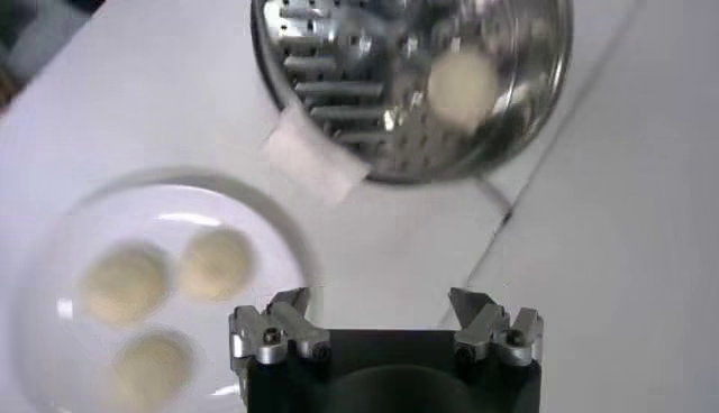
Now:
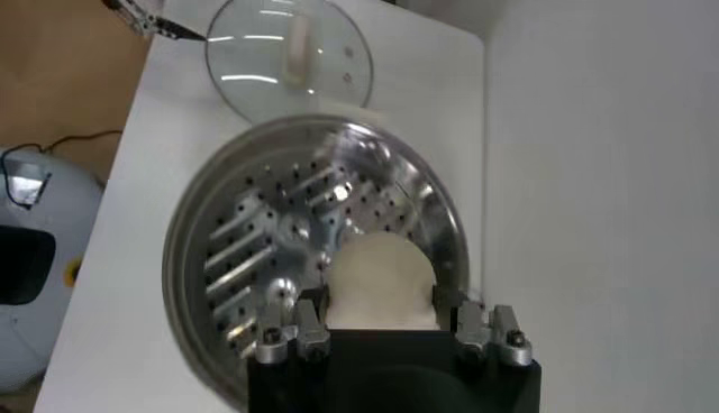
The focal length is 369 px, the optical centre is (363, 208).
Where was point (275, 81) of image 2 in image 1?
out of view
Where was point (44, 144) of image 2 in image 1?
out of view
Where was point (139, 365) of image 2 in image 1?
[179, 73]
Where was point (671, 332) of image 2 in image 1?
out of view
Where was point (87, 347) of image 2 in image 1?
[134, 31]
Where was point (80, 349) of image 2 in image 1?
[128, 30]
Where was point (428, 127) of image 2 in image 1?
out of view
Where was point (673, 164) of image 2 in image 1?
out of view
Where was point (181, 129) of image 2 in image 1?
out of view
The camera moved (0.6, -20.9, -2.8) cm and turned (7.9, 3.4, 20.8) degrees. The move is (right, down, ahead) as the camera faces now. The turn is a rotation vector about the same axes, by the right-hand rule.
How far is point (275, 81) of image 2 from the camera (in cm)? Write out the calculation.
Same point in image 1: out of view, so can't triangulate
Depth ~ 60.7 cm
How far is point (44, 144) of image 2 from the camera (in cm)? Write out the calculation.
Same point in image 1: out of view, so can't triangulate
Depth ~ 115.3 cm
